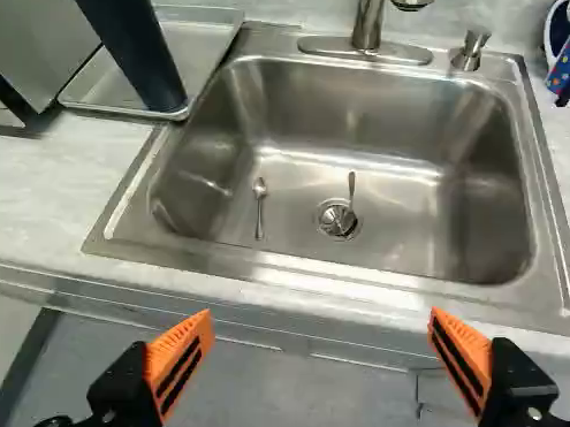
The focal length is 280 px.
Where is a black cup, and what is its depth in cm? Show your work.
Pixel: (133, 37)
Endpoints: (108, 51), (162, 29)
Size in the image = √((162 − 108)² + (51 − 29)²) = 58 px
Actual size ≈ 7.8 cm
Depth = focal length × actual size / size in the image = 280 × 7.8 / 58 = 37.7 cm
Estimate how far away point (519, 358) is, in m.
0.122
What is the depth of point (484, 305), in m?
0.325
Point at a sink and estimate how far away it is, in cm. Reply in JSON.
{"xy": [410, 229], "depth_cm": 61.8}
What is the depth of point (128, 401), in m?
0.108
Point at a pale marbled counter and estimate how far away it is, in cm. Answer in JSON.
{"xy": [31, 197], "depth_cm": 39.1}
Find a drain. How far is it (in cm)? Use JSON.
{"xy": [337, 218], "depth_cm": 63.8}
